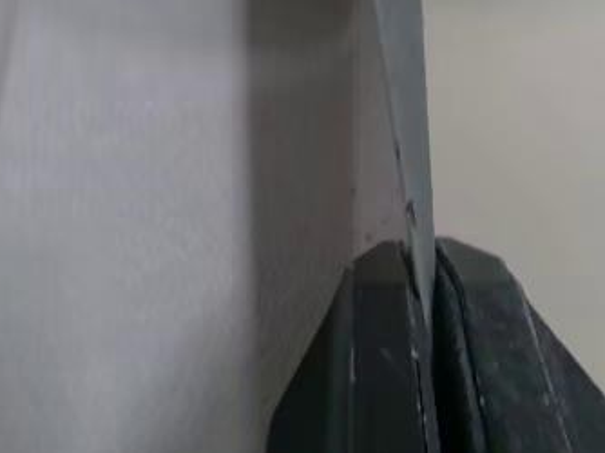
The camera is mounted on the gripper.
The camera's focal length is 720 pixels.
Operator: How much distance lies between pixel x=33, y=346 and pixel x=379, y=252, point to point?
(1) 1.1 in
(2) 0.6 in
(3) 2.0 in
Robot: 3
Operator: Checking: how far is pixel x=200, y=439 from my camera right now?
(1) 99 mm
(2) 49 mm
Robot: 1
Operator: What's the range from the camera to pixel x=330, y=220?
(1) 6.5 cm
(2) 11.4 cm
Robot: 2
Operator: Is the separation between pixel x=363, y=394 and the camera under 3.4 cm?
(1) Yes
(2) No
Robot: 2
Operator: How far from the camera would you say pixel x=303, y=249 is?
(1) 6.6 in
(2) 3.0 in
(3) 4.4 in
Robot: 3
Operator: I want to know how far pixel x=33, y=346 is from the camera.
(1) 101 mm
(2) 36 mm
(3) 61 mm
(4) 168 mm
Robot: 1
